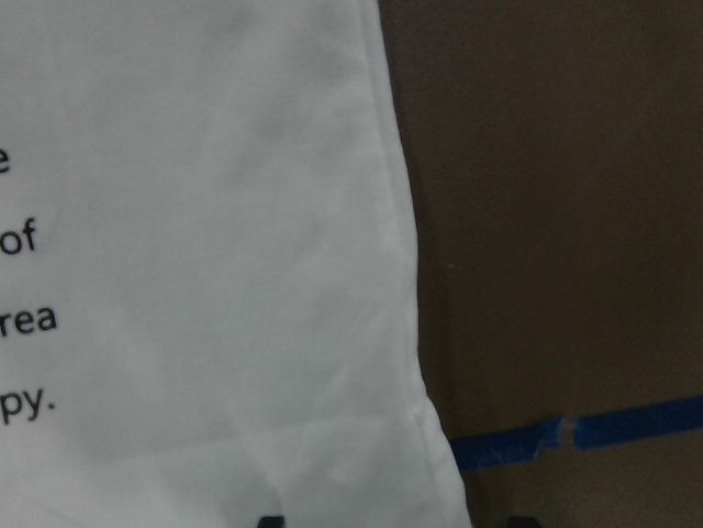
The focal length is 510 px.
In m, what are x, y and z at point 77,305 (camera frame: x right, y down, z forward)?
(-0.077, 0.012, 0.142)

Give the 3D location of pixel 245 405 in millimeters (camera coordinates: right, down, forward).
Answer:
(-31, 41, 146)

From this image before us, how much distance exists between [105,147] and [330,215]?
2.50 inches

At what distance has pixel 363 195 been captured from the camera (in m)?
0.14

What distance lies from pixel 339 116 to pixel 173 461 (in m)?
0.11

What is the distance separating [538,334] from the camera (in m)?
0.15

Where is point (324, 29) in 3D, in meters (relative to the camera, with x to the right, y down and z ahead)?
(-0.008, -0.062, 0.135)

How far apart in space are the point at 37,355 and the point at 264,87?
0.10 metres

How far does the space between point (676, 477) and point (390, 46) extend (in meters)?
0.15

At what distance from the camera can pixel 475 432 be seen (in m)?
0.15

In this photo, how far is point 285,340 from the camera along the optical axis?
0.14m

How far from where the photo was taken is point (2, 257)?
14.1 centimetres

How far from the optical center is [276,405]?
0.480 ft

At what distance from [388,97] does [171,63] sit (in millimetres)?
59

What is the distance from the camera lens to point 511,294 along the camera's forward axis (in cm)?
14.6

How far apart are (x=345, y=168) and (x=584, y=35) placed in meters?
0.08

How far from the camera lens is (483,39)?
0.458 feet

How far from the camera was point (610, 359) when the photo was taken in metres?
0.15
